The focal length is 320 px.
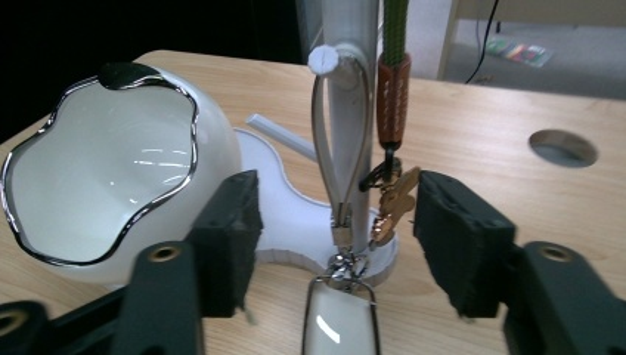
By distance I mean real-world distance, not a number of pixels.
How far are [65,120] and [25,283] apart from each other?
0.408 feet

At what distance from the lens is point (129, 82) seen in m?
0.175

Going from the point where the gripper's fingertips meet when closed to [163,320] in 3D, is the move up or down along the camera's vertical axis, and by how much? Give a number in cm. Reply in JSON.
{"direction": "down", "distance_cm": 1.6}

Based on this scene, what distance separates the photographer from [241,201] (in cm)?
8.0

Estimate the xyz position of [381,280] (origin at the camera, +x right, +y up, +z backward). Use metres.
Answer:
(0.043, -0.065, -0.201)

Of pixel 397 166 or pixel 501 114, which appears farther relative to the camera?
pixel 501 114

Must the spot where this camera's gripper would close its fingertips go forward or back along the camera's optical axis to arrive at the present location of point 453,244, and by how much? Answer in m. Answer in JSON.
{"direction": "back", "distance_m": 0.036}

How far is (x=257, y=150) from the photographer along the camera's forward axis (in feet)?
0.935

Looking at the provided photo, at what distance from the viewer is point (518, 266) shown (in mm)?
67

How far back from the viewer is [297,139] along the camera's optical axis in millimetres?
159

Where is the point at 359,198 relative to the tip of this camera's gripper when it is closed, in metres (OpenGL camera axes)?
(0.016, -0.005, -0.054)

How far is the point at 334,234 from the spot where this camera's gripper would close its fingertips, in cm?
5.9

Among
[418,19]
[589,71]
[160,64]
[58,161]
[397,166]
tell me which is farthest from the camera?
[418,19]

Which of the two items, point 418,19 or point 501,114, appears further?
point 418,19

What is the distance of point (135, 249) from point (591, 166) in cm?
32.5

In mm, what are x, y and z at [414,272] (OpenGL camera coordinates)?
(66, -62, -206)

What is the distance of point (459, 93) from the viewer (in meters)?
0.338

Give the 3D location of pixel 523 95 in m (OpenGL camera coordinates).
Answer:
(0.216, 0.083, -0.326)

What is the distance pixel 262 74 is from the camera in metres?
0.402

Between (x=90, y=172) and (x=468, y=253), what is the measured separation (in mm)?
248

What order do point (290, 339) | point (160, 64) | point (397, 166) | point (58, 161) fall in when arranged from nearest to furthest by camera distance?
1. point (397, 166)
2. point (290, 339)
3. point (58, 161)
4. point (160, 64)

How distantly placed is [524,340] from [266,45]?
133.4 centimetres

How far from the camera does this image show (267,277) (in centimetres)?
21.4

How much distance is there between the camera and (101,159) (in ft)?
0.748

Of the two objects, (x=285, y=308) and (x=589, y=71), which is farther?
(x=589, y=71)

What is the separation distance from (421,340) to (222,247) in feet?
0.511

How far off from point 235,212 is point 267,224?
0.516 feet
